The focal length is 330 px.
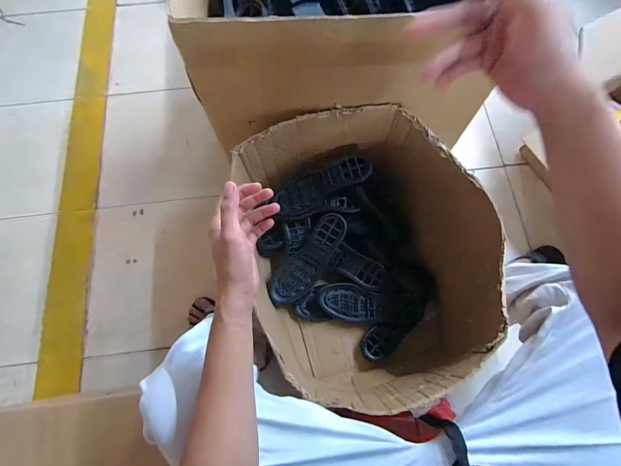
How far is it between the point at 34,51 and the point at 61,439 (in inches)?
53.14

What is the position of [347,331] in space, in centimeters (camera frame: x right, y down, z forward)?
(9.3, 24.8, 82.9)

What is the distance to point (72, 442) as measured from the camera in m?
0.577

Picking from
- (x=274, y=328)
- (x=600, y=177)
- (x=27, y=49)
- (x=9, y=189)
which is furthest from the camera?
(x=27, y=49)

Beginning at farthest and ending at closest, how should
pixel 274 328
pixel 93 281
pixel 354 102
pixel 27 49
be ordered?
1. pixel 27 49
2. pixel 93 281
3. pixel 274 328
4. pixel 354 102

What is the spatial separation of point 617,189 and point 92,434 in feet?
2.698

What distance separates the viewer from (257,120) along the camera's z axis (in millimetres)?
697

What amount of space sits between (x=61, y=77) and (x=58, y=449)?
53.75 inches

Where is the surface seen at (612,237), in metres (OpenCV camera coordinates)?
(0.255, 0.004, 0.279)

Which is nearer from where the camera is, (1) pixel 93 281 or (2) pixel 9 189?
(1) pixel 93 281

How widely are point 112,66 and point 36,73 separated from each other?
1.335ft

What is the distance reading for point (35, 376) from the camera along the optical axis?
2.697 feet

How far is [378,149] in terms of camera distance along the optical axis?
745 millimetres

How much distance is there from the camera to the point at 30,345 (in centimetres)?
88.9

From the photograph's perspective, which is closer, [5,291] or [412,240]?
[412,240]

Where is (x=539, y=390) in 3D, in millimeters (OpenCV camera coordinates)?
(299, 206, 431)

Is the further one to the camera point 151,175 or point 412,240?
point 151,175

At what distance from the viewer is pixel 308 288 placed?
2.651ft

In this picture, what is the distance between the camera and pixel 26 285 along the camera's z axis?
93.9 centimetres

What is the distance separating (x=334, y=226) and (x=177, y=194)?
519mm

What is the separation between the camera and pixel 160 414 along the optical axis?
36.5 cm

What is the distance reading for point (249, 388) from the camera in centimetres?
35.3

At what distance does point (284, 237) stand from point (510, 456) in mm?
577
